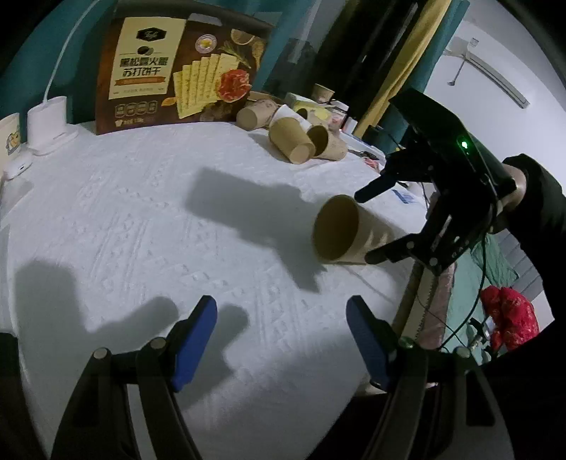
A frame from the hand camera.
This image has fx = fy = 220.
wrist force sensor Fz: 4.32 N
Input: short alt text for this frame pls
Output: Gripper grasping a cup on a white table
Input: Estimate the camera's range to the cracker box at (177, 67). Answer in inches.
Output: 10.0 in
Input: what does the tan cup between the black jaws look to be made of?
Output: Paper or thin cardboard
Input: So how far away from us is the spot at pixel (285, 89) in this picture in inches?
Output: 45.0 in
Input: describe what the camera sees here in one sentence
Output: A black gripper held by a person in dark sleeves is closing on a tan paper cup lying on a white table, with more cups and a brown snack box at the back and another pair of gripper fingers in the foreground.
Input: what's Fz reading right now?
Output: 4.32 N
